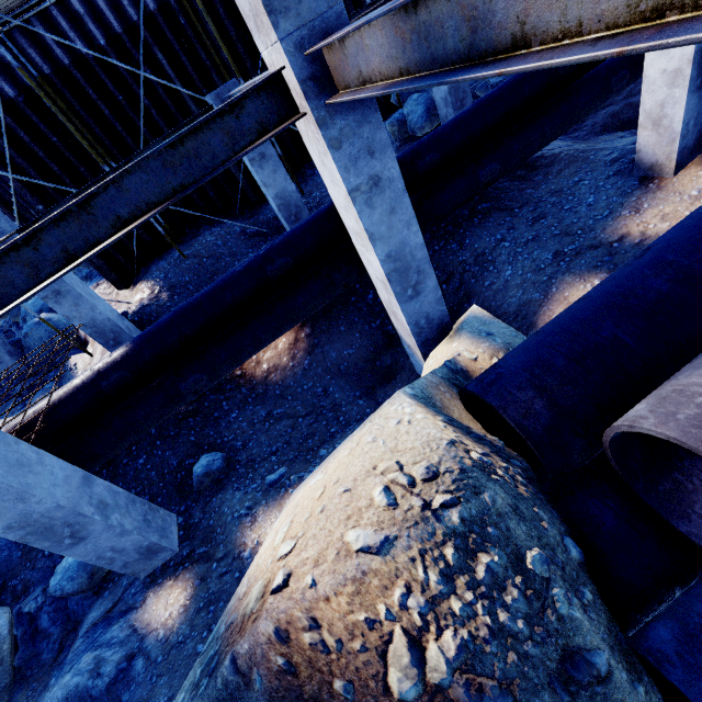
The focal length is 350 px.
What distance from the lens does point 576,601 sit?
1.73 meters

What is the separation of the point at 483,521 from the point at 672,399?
4.19 ft

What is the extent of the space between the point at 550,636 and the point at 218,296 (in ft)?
18.8

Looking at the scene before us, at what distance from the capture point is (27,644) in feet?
18.6

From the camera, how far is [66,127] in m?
9.12

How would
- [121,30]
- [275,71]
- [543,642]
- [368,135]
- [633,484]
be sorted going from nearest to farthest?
[543,642] → [633,484] → [275,71] → [368,135] → [121,30]

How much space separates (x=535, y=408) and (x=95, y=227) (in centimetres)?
378

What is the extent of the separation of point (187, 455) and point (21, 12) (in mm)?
10680

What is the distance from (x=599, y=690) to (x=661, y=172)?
7.15 metres

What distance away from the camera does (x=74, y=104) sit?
8969mm

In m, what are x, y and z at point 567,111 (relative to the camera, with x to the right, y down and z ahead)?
(4.05, -4.48, 6.57)

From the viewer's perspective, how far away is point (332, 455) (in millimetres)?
2355

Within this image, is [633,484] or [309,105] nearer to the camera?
[633,484]

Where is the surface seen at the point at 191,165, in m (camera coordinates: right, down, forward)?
(-1.40, -1.63, 3.07)

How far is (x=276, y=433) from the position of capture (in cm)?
698

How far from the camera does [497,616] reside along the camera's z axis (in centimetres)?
151

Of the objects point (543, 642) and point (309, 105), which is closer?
point (543, 642)

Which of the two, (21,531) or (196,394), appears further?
(196,394)

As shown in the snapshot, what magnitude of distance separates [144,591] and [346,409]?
13.8ft

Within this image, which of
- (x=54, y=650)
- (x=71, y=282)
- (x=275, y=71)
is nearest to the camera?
(x=275, y=71)

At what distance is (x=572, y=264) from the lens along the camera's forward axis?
563 centimetres

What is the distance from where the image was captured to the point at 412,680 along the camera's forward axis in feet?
4.50

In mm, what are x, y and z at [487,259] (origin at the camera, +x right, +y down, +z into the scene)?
(2546, -1707, 6543)
